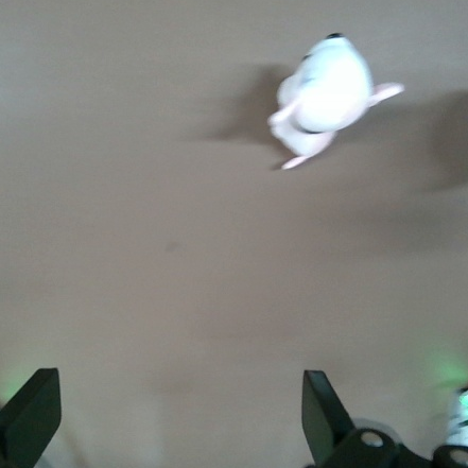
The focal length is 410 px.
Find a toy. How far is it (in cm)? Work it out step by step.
Position in the image: (329, 91)
Endpoints: (298, 67), (343, 127)
Apparent size = √((343 - 298)² + (127 - 67)²) = 75 px
Real size ≈ 9.3 cm
Distance from the camera = focal length × real size / apparent size = 410 × 9.3 / 75 = 50.8 cm
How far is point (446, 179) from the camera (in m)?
0.698
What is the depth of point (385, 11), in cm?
62.1
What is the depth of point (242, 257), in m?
0.699
